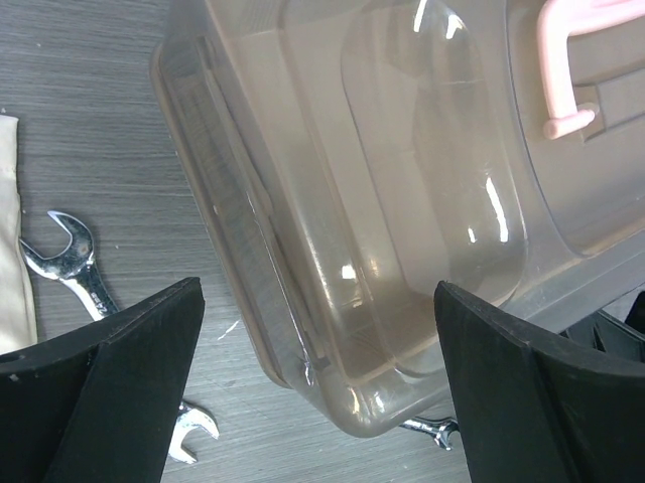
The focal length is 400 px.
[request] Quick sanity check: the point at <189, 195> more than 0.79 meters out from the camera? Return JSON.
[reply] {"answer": false}
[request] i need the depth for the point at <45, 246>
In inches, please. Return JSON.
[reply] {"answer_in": 11.3}
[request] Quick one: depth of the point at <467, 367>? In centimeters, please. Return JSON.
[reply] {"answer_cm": 11.5}
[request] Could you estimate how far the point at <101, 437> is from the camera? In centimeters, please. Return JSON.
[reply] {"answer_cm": 8.1}
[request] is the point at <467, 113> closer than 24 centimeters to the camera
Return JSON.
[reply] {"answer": true}
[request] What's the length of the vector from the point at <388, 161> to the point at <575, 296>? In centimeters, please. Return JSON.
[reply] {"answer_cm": 11.4}
